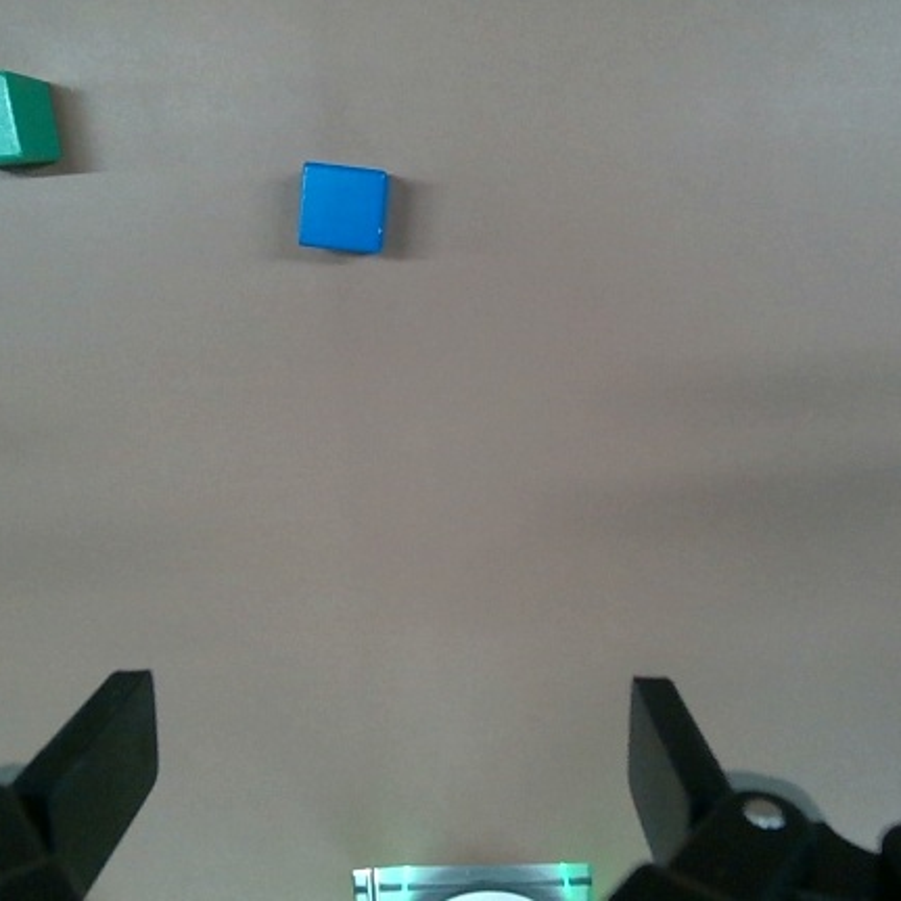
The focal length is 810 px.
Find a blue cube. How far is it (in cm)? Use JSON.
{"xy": [343, 208], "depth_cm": 48.4}
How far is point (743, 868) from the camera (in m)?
0.10
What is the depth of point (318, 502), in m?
0.58
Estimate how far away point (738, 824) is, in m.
0.10
